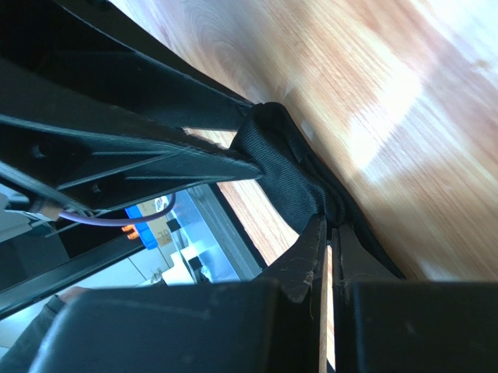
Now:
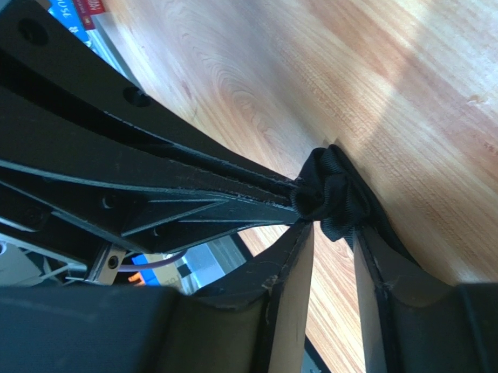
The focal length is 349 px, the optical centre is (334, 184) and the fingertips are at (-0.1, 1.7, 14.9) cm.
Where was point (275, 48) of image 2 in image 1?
out of view
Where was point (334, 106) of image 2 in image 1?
[319, 64]
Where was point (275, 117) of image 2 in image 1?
[257, 73]
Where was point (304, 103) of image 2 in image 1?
[286, 58]
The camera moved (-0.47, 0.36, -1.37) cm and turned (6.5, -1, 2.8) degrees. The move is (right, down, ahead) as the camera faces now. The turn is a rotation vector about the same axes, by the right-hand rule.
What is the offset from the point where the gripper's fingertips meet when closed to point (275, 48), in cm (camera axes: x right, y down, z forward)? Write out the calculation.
Same point in image 1: out of view, so can't triangulate
Depth by eye ≈ 15.3 cm
Right of the camera = (x - centre x) × depth / focal length = (275 - 334) × 15.3 / 349 = -2.6 cm
Down from the camera = (y - centre y) × depth / focal length = (48 - 184) × 15.3 / 349 = -6.0 cm
Offset = (right, down, depth) - fingertips = (-2.6, -6.0, 15.3) - (-0.1, 1.7, 14.9) = (-2.5, -7.7, 0.4) cm
Would closing now pinch that exact spot? no
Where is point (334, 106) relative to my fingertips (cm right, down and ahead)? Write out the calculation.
Same point in image 1: (319, 64)
Lens distortion: small
With the camera's turn undone = (319, 64) rotated by (-6.5, 1, -2.8) degrees = (321, 108)
Shift in x = 321 - 334 = -13 px
Pixels from centre = 321 - 334 = -13 px
Depth = (focal length × move right - pixels from centre × move ahead) / shift = (349 × (-0.47) - (-13) × (-1.37)) / (-13) = (-164.03 - 17.81) / (-13) = -181.84 / (-13) = 14.0 cm
Right of the camera = (x - centre x) × depth / focal length = (334 - 334) × 14.0 / 349 = 0.0 cm
Down from the camera = (y - centre y) × depth / focal length = (106 - 184) × 14.0 / 349 = -3.1 cm
Offset = (right, down, depth) - fingertips = (0.0, -3.1, 14.0) - (-0.1, 1.7, 14.9) = (0.1, -4.8, -0.9) cm
Would closing now pinch that exact spot? no
